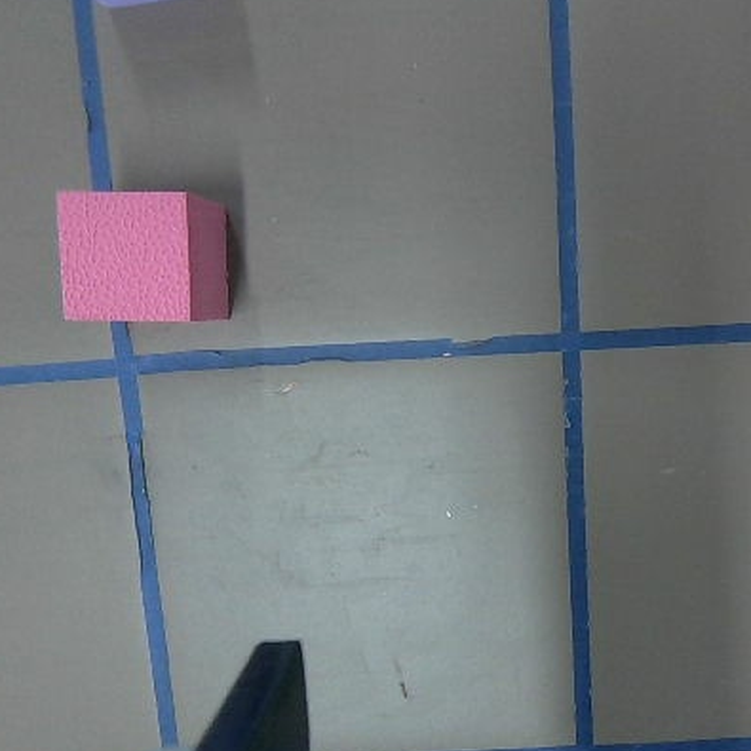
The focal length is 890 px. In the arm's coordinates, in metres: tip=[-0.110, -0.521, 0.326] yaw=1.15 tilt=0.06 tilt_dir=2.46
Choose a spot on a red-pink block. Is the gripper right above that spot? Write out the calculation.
Red-pink block: pixel (143, 253)
Spot straight below the gripper: (533, 424)
Error right in the picture: about -0.180 m
Error up in the picture: about 0.089 m
Picture right, in the arm's axes = (cos(yaw), sin(yaw)) = (cos(1.15), sin(1.15)) = (0.408, 0.913)
Picture up, in the arm's axes = (-sin(yaw), cos(yaw)) = (-0.913, 0.408)
Move = error right * picture right + error up * picture up = -0.180 * (0.408, 0.913) + 0.089 * (-0.913, 0.408) = (-0.155, -0.128) m
Goal = tip + move = (-0.110, -0.521) + (-0.155, -0.128) = (-0.265, -0.649) m
Distance to move = sqrt((-0.155)^2 + (-0.128)^2) = 0.201 m
Lined up (within 0.02 m)? 0.201 >= 0.02, so no
